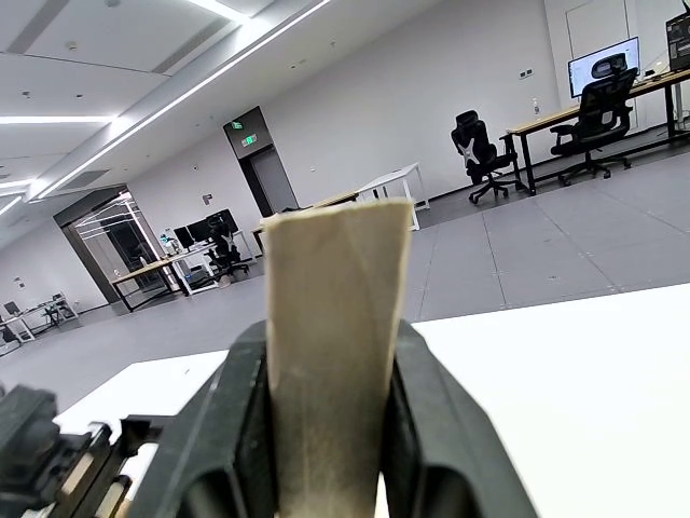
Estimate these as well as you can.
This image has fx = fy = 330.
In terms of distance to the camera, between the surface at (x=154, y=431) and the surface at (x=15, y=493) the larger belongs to the surface at (x=154, y=431).
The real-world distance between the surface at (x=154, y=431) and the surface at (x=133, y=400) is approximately 462 mm.
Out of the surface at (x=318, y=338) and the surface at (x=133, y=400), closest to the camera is the surface at (x=318, y=338).
